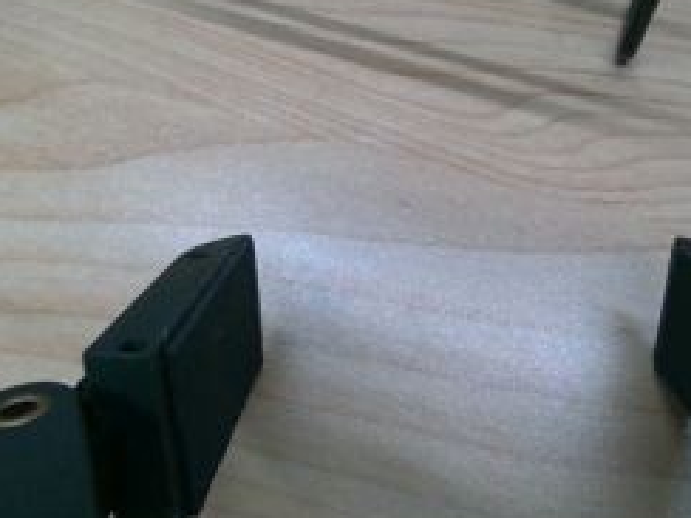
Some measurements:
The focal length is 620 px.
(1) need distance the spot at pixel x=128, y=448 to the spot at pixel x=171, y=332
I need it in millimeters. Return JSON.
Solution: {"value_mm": 13}
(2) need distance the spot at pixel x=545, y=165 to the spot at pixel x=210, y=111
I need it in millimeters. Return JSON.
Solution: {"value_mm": 71}
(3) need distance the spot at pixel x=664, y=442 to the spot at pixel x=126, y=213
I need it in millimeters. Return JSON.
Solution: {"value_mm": 105}
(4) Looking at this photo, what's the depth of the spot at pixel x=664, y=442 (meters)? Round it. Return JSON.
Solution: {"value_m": 0.10}
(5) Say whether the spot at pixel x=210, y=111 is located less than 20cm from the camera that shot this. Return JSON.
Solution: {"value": true}
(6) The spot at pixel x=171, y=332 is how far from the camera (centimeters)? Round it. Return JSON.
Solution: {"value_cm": 7}
